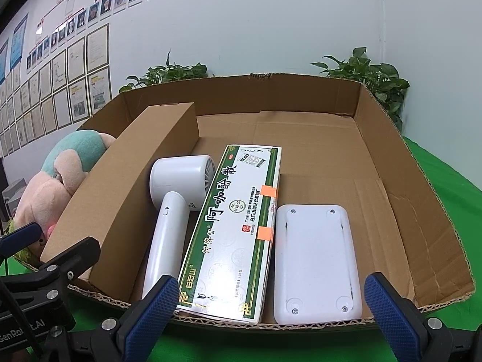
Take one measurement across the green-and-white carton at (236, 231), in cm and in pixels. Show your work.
True size ≈ 5.9 cm
Opposite edges: (196, 226), (273, 236)
Size in the image = √((273 - 196)² + (236 - 226)²) = 78 px
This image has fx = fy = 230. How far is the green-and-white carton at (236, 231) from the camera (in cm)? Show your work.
Distance from the camera = focal length × true size / size in the image = 230 × 5.9 / 78 = 17.4 cm
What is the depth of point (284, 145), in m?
0.295
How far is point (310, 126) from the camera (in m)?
0.331
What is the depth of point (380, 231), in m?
0.210
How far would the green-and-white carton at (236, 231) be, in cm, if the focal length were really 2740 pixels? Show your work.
Distance from the camera = focal length × true size / size in the image = 2740 × 5.9 / 78 = 207.3 cm
